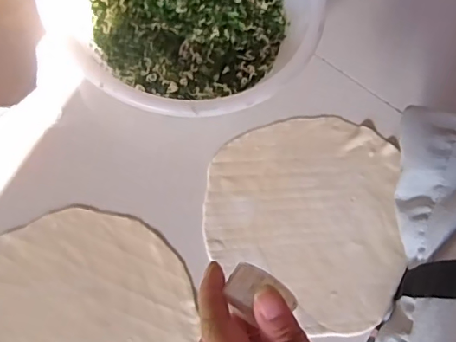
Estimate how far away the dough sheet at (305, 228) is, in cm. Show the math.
Endpoints: (312, 116), (312, 339)
True span ≈ 22.7 cm
Span in the image = 339 − 116 = 223 px
Focal length ≈ 510 px
Depth = focal length × true span ÷ span in the image = 510 × 22.7 ÷ 223 = 51.9 cm
